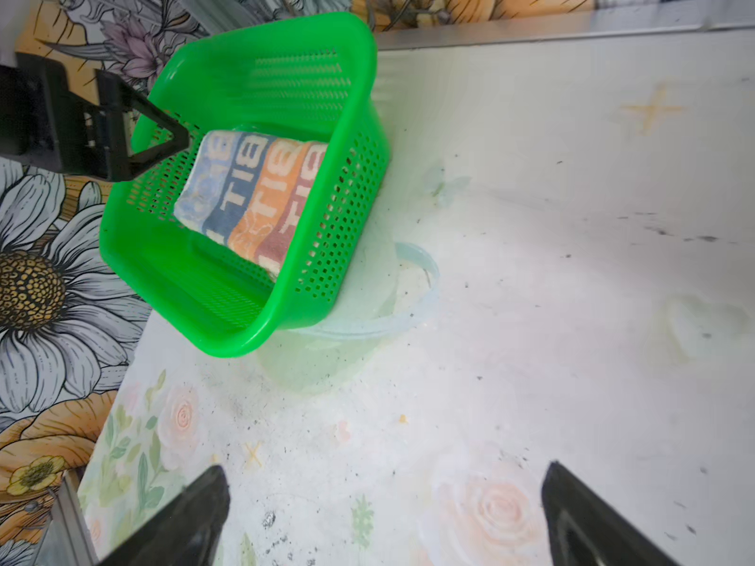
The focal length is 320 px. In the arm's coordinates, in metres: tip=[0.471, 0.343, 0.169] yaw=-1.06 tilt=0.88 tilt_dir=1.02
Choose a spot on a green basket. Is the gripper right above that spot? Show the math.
Green basket: at (234, 339)
Spot straight below the gripper: (492, 432)
Gap right in the image ≈ -0.154 m
Gap up in the image ≈ 0.060 m
Image right, in the arm's axes = (cos(yaw), sin(yaw)) = (cos(-1.06), sin(-1.06)) = (0.489, -0.872)
Image up, in the arm's axes = (-sin(yaw), cos(yaw)) = (0.872, 0.489)
Move = gap right × image right + gap up × image up = -0.154 × (0.489, -0.872) + 0.060 × (0.872, 0.489) = (-0.023, 0.164) m
New position = tip + move = (0.471, 0.343) + (-0.023, 0.164) = (0.448, 0.507) m
Distance to move = √((-0.023)² + 0.164²) = 0.166 m
Lined up (within 0.02 m)? 0.166 ≥ 0.02, so no
